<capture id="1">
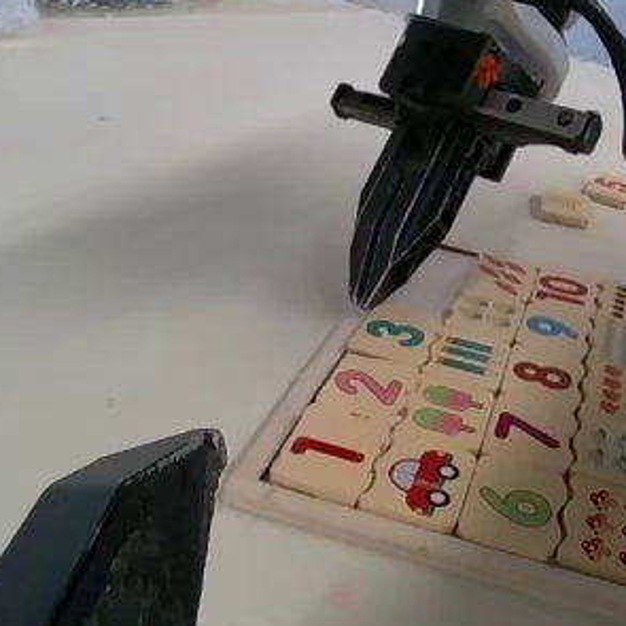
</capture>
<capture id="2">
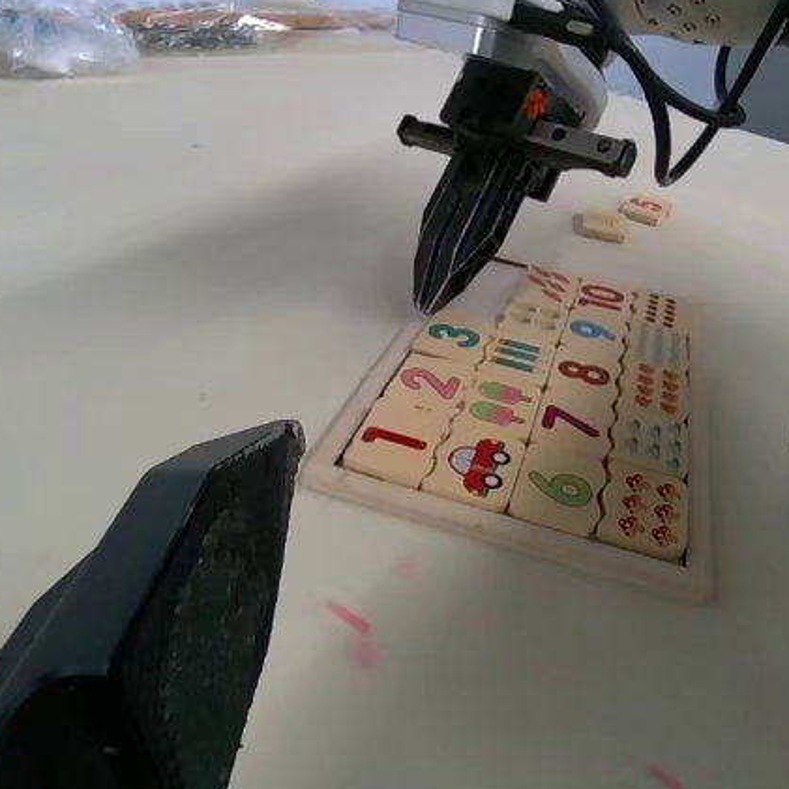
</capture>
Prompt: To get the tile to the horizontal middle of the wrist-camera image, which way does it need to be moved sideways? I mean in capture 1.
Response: Left.

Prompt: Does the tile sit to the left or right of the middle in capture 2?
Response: Right.

